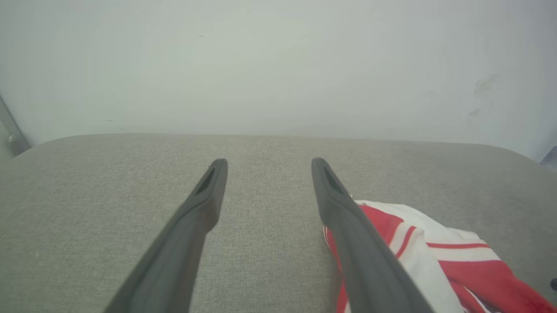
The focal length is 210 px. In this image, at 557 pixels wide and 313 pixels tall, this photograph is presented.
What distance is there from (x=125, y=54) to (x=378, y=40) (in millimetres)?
621

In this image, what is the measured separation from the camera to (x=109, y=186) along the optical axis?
273 millimetres

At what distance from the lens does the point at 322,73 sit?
0.562 meters

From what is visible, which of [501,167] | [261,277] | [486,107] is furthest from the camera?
[486,107]

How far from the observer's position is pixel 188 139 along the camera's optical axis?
1.314 ft

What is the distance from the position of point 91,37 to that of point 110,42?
1.69 inches

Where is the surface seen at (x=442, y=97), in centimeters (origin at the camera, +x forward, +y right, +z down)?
(62.9, 50.3, -15.9)

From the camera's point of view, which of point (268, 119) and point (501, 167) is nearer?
point (501, 167)

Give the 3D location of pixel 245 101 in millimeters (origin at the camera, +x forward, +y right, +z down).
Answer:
(582, -86, -132)

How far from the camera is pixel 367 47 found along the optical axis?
0.537m

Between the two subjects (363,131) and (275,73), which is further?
(363,131)

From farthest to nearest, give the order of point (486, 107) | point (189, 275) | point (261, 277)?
point (486, 107), point (261, 277), point (189, 275)

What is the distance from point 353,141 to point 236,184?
0.274 m

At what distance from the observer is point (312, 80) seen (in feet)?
1.865

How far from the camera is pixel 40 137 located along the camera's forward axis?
586 mm

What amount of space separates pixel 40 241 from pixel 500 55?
40.56 inches

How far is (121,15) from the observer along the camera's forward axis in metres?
0.453

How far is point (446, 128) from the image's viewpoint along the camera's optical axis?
0.692m

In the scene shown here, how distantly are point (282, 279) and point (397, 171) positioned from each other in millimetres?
262

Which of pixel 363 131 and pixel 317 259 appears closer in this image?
pixel 317 259

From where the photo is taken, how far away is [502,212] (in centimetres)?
28.7

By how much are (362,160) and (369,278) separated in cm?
34.6

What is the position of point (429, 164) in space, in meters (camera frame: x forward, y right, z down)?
(0.380, 0.278, 0.029)
